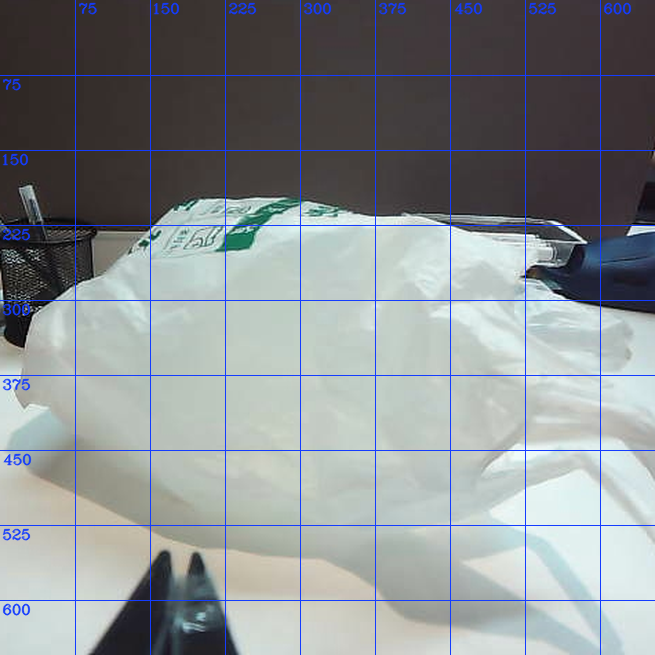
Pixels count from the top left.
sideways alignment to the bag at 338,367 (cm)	right 6
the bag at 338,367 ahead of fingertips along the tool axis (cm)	20
